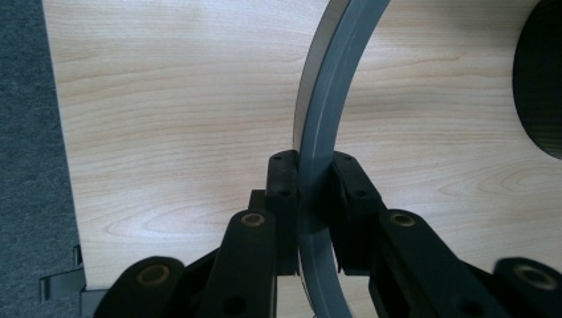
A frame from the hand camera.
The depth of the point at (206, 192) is 24 cm.
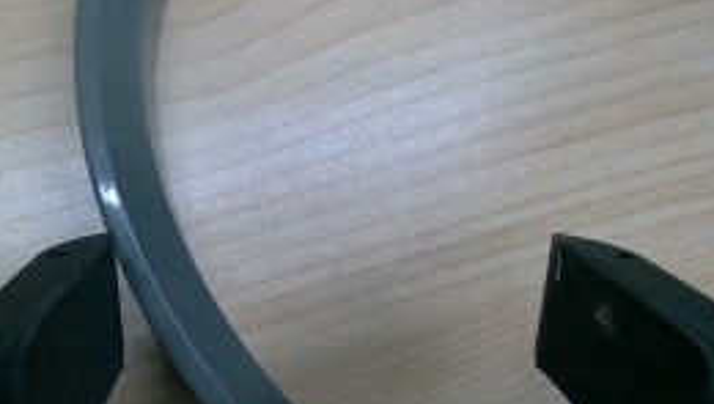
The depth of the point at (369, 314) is 13 cm.
